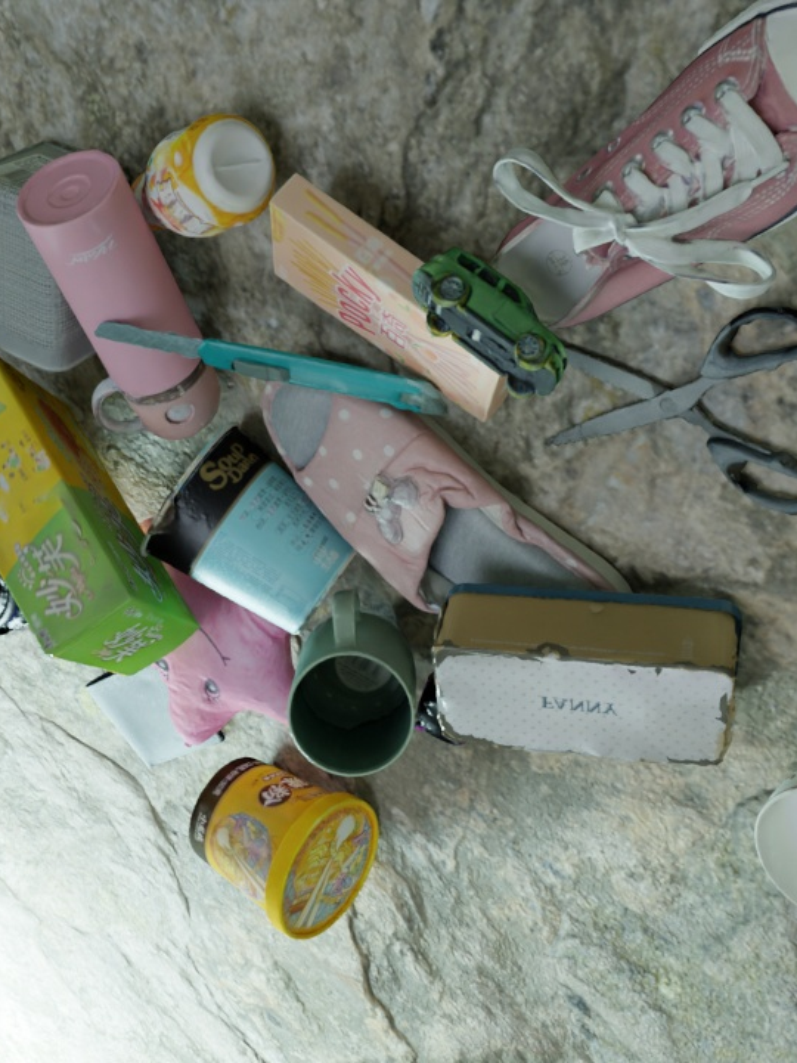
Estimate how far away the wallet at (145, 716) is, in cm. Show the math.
Opposite edges: (107, 673), (179, 757)
True span ≈ 9.6 cm
Apparent span = sqrt((179 - 107)^2 + (757 - 673)^2) = 111 px
Focal length ≈ 1350 px
Distance from the camera = focal length * true span / apparent span = 1350 * 9.6 / 111 = 116.8 cm
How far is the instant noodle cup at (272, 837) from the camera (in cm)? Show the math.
Opposite edges: (214, 774), (352, 904)
True span ≈ 15.1 cm
Apparent span = sqrt((352 - 214)^2 + (904 - 774)^2) = 190 px
Distance from the camera = focal length * true span / apparent span = 1350 * 15.1 / 190 = 107.3 cm
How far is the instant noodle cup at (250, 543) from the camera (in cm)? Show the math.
Opposite edges: (177, 483), (332, 588)
True span ≈ 12.5 cm
Apparent span = sqrt((332 - 177)^2 + (588 - 483)^2) = 187 px
Distance from the camera = focal length * true span / apparent span = 1350 * 12.5 / 187 = 90.2 cm
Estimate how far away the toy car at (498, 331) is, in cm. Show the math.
Opposite edges: (419, 267), (562, 374)
True span ≈ 8.9 cm
Apparent span = sqrt((562 - 419)^2 + (374 - 267)^2) = 179 px
Distance from the camera = focal length * true span / apparent span = 1350 * 8.9 / 179 = 67.1 cm
